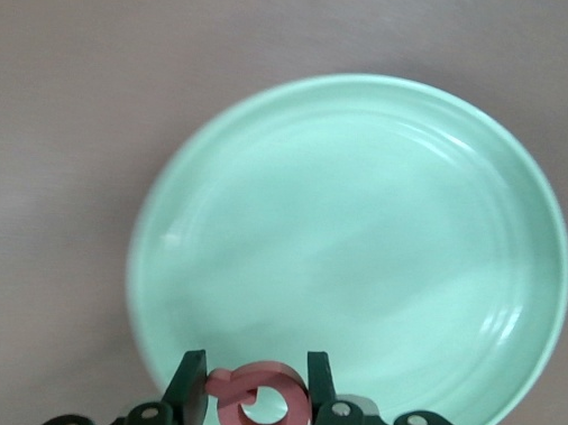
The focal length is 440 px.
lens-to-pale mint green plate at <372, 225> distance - 212 millimeters
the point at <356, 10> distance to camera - 192 millimeters
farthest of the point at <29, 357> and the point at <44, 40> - The point at <29, 357>
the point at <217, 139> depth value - 187 millimeters
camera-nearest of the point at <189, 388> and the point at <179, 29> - The point at <189, 388>
